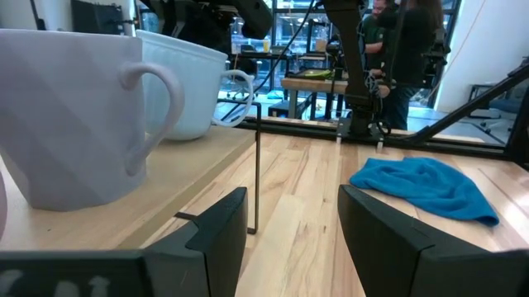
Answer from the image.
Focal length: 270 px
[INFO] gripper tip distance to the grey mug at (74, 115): 12 centimetres
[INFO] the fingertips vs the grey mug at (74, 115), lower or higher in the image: lower
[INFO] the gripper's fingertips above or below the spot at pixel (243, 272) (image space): above
